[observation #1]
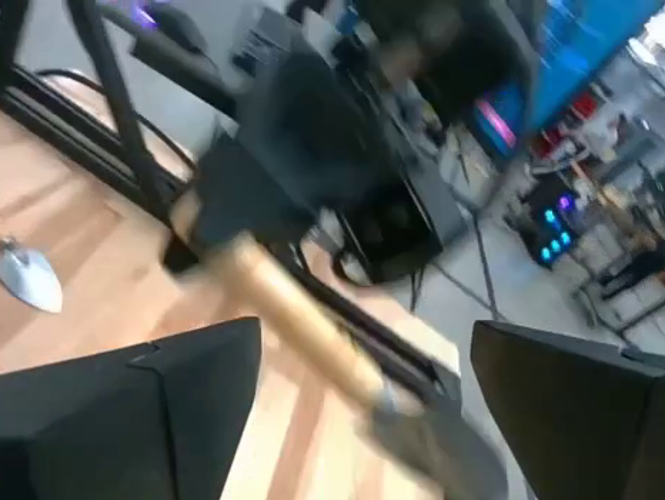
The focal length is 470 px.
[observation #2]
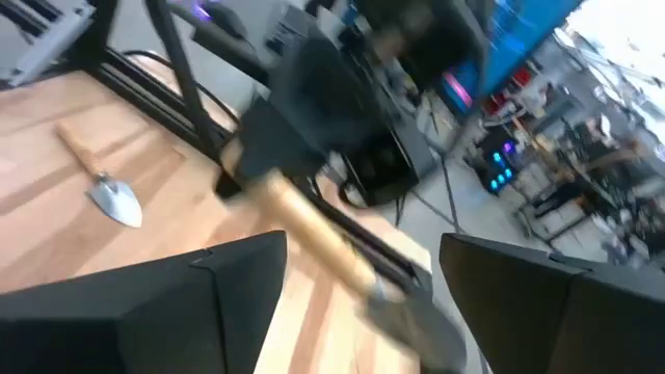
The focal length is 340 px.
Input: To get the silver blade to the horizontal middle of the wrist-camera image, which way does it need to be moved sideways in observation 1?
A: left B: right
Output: B
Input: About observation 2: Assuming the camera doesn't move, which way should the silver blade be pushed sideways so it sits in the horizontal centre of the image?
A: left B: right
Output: B
